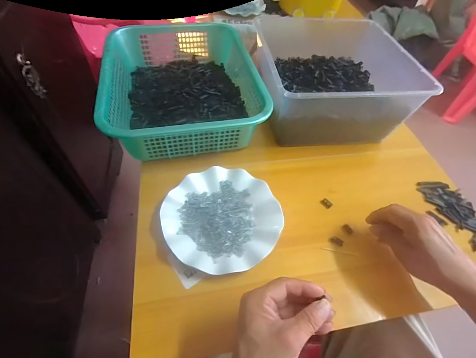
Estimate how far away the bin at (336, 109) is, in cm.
55.6
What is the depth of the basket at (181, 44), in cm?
55.8
